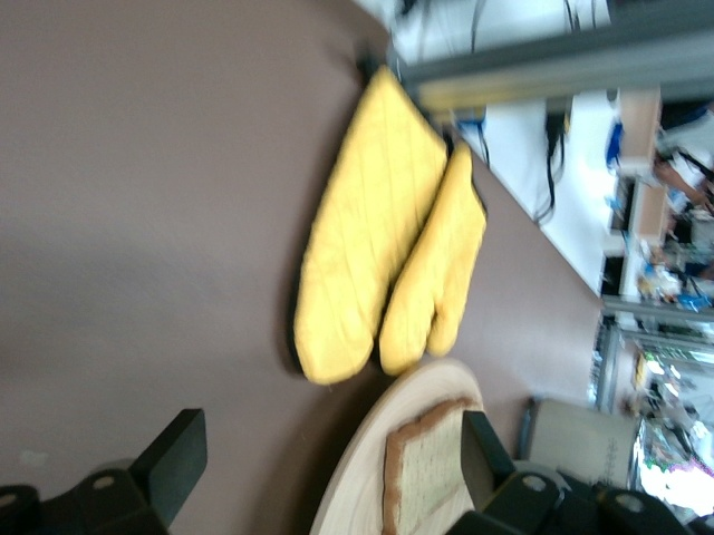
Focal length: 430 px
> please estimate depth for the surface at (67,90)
It's roughly 18.2 cm from the lens.
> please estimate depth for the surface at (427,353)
It's roughly 46.0 cm from the lens.
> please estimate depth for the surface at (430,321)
It's roughly 41.1 cm from the lens.
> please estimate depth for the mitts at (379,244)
It's roughly 34.5 cm from the lens.
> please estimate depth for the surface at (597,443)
It's roughly 71.7 cm from the lens.
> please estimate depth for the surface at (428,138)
It's roughly 37.2 cm from the lens.
